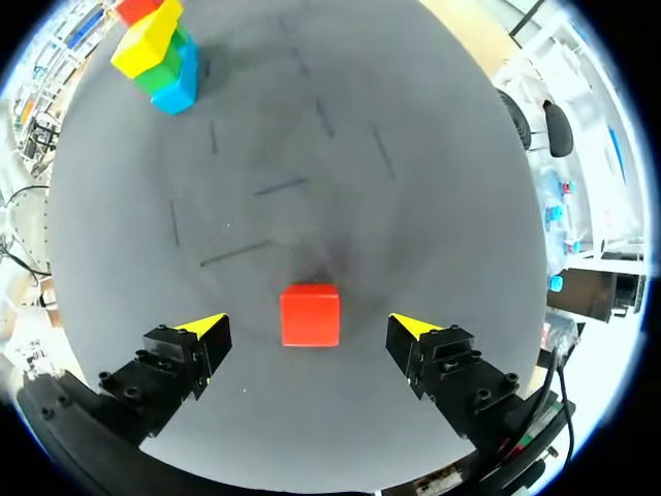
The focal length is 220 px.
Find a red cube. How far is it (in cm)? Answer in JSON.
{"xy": [311, 315], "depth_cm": 10.8}
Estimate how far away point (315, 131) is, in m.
0.14
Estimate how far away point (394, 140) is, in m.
0.14
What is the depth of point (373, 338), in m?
0.14
